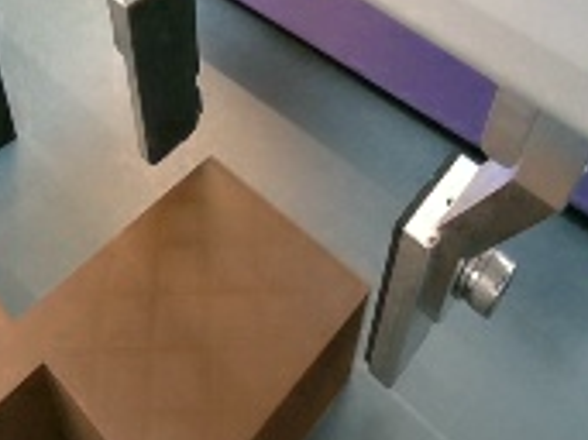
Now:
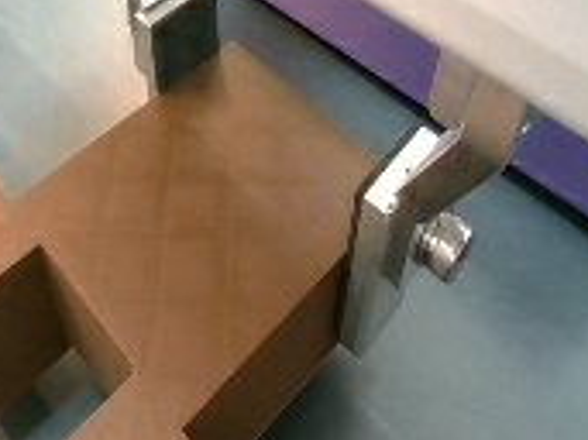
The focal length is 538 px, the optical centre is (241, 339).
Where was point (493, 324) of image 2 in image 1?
[508, 324]
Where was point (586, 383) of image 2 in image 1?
out of view
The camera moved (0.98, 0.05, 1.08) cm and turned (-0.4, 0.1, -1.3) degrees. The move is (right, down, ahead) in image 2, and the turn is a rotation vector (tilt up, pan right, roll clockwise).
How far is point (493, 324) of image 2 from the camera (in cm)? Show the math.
Same point in image 1: (508, 324)
Lens distortion: small
Without the rotation = (508, 324) rotated by (0.4, -0.1, 1.3) degrees = (507, 326)
Parallax in x = 507 - 493 = 14 px
Pixels from centre = 507 - 241 = 266 px
Depth = (focal length × move right - pixels from centre × move ahead) / parallax = (538 × 0.98 - 266 × 1.08) / 14 = (527.24 - 287.28) / 14 = 239.96 / 14 = 17.1 cm
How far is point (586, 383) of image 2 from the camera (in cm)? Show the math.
Same point in image 1: out of view, so can't triangulate
Estimated depth ≈ 15.6 cm
